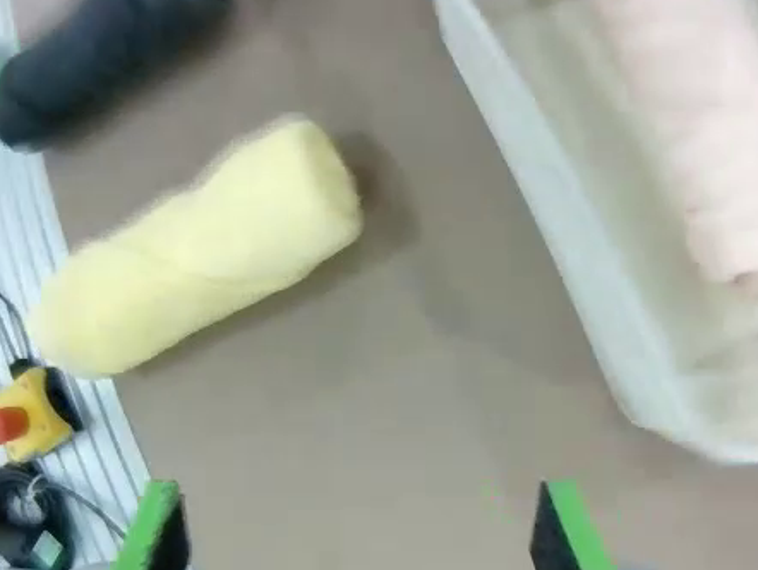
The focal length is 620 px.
If the photo were rotated 180 degrees, which side would the pink towel @ (x=705, y=110) end up on, left or right?
(1) left
(2) right
Answer: (1) left
If the dark grey towel @ (x=105, y=40) were pushed directly toward the centre of the photo, which way would it move in the image, left or right?
(1) right
(2) left
Answer: (1) right
